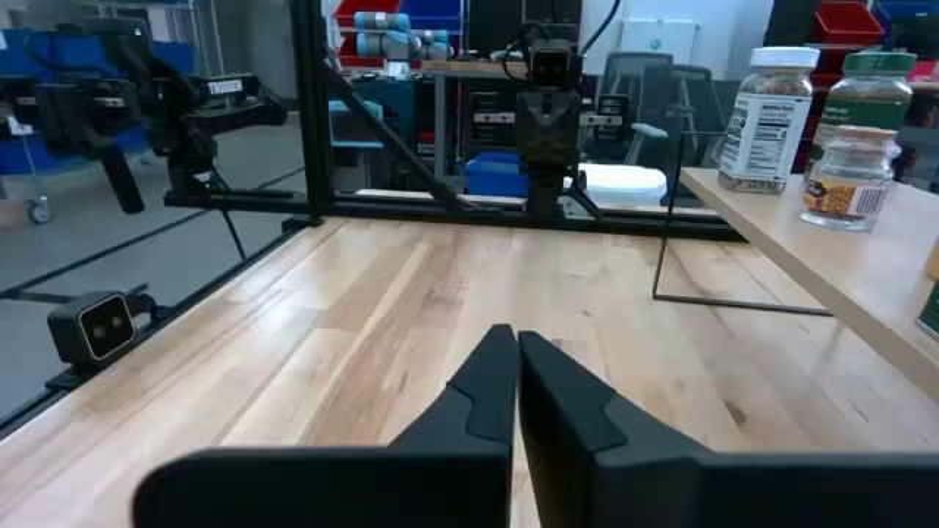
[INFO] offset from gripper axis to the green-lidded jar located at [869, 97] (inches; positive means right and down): (12, -2)
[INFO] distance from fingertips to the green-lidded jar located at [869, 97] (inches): 17
